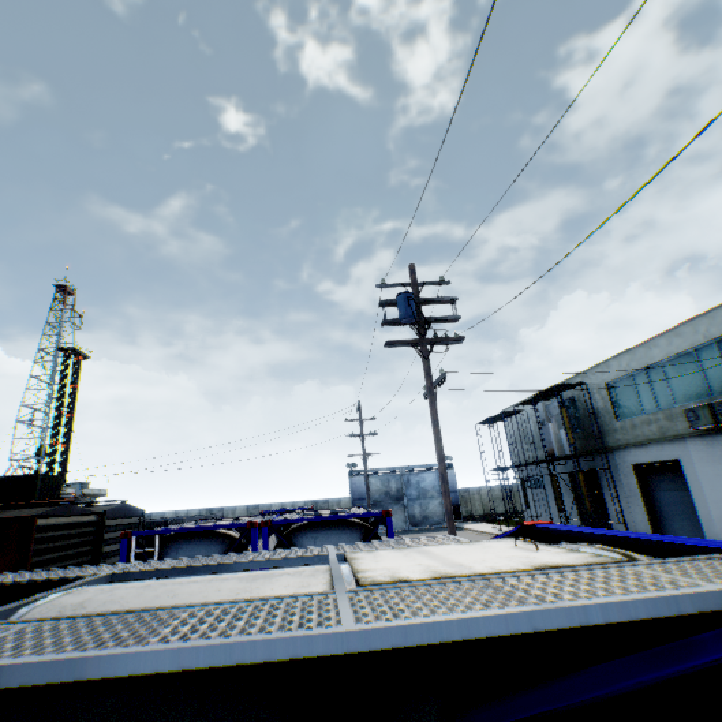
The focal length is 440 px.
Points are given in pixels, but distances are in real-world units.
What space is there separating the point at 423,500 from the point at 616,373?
27036 millimetres

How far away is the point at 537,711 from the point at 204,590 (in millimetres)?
1579

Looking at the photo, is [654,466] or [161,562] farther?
[654,466]

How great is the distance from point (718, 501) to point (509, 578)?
25099 millimetres

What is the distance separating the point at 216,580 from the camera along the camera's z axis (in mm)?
2486

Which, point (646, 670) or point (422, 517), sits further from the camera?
point (422, 517)

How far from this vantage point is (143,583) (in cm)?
259

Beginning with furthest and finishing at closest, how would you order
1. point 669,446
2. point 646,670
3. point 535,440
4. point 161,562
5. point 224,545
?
1. point 535,440
2. point 669,446
3. point 224,545
4. point 161,562
5. point 646,670

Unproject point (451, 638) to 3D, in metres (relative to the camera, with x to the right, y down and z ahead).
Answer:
(0.27, 0.84, 1.40)

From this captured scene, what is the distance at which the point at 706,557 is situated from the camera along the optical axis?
6.97ft

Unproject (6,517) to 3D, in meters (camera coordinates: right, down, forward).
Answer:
(-8.30, 3.64, 9.93)

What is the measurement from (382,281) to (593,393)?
70.3 feet

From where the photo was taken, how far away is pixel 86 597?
2287 mm

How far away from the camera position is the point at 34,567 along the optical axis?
9978 millimetres

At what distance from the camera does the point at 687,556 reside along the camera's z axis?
2.36 metres

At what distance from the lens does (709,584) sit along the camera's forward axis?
1.66 m

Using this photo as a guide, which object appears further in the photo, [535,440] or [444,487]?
[535,440]

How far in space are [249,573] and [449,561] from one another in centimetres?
119

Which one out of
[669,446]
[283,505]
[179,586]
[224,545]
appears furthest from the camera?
[283,505]

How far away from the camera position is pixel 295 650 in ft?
4.37

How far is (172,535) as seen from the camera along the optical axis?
9.83 meters

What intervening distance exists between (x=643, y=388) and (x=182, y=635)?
2834 centimetres

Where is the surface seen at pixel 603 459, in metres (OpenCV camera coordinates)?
(15.10, 6.04, 28.76)
